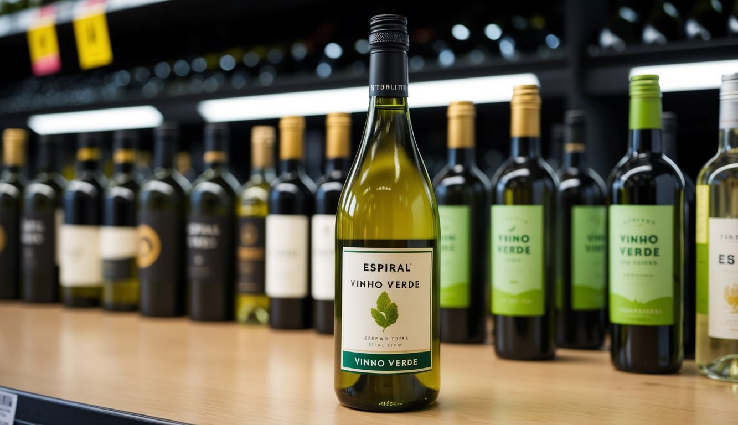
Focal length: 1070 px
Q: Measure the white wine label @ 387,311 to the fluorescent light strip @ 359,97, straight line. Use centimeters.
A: 71.1 cm
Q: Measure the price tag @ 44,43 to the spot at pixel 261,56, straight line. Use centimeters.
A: 35.9 cm
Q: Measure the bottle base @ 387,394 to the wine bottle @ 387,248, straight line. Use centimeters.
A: 11.3 cm
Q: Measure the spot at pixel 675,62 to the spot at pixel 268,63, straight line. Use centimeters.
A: 79.2 cm
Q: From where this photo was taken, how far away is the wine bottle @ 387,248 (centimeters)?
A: 82.6 cm
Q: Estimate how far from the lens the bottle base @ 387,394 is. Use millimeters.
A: 826 mm
